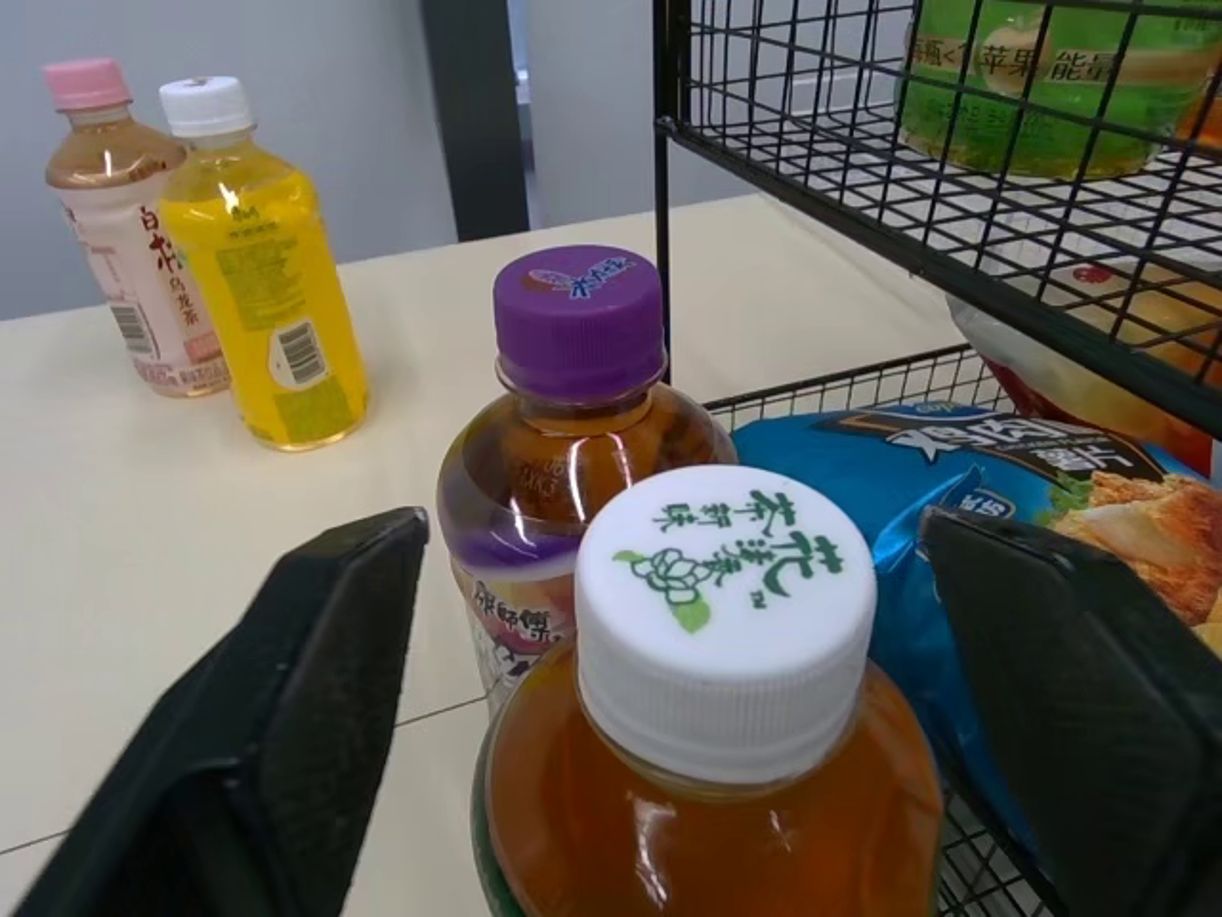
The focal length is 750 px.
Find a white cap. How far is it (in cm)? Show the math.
Pixel: (207, 107)
Edges: (165, 112), (246, 101)
Span in the image = sqrt((246 - 165)**2 + (112 - 101)**2) = 82 px
True span ~ 2.9 cm
Distance from the camera = focal length * true span / span in the image = 750 * 2.9 / 82 = 26.5 cm
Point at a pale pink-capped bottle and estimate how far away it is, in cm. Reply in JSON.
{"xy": [126, 230], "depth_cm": 33.9}
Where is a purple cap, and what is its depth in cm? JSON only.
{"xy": [575, 383], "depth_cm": 12.3}
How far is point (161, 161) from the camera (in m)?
0.338
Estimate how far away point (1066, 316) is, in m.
0.107
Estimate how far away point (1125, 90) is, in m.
0.152
